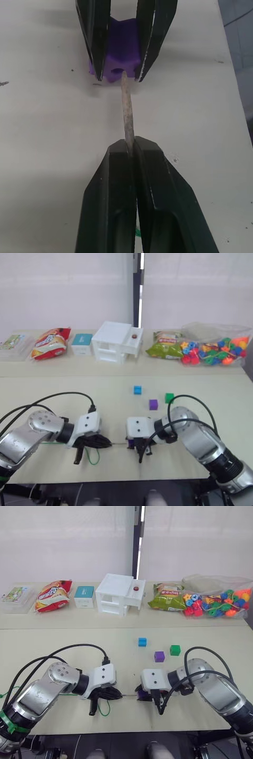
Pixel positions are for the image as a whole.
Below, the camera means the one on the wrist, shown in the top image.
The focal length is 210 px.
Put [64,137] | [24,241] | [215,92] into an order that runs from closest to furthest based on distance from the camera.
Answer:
[24,241] → [64,137] → [215,92]

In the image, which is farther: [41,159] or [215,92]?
[215,92]

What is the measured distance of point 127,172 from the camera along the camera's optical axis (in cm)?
6.9

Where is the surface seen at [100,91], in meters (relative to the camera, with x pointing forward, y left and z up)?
(0.136, 0.017, 0.024)

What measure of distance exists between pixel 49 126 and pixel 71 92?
2.7cm

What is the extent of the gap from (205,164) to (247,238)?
0.143ft

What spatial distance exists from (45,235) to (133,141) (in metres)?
0.065

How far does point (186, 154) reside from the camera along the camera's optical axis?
0.422 ft

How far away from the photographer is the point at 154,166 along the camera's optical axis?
0.072m

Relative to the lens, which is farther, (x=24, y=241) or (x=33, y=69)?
(x=33, y=69)

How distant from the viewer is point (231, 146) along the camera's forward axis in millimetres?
136

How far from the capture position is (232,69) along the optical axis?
161 millimetres

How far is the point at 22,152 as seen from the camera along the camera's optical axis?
11.3 cm

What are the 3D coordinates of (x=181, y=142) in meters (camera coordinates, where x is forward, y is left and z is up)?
(0.131, -0.034, -0.010)

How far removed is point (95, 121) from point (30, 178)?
0.049 meters

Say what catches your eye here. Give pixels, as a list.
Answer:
- lace (126, 108)

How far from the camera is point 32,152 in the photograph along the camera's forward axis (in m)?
0.114

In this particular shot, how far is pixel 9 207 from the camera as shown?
102 mm
